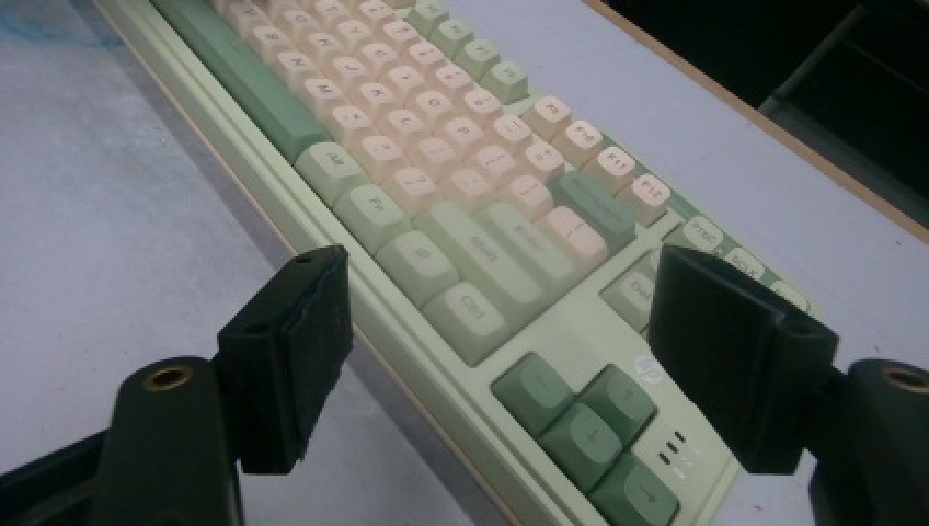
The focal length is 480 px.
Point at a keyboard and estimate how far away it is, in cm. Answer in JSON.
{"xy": [388, 136], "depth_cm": 18.5}
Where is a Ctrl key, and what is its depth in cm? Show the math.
Location: (469, 323)
Opposite edges: (443, 292), (492, 349)
Apparent size = sqrt((492 - 443)^2 + (349 - 292)^2) = 75 px
Physical size ≈ 2.2 cm
Distance = focal length * physical size / apparent size = 480 * 2.2 / 75 = 14.1 cm
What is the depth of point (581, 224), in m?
0.177
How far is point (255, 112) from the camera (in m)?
0.174
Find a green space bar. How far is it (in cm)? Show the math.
Location: (257, 88)
Opposite edges: (222, 85), (257, 55)
Apparent size = sqrt((257 - 222)^2 + (85 - 55)^2) = 46 px
Physical size ≈ 1.8 cm
Distance = focal length * physical size / apparent size = 480 * 1.8 / 46 = 18.8 cm
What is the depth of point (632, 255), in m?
0.183
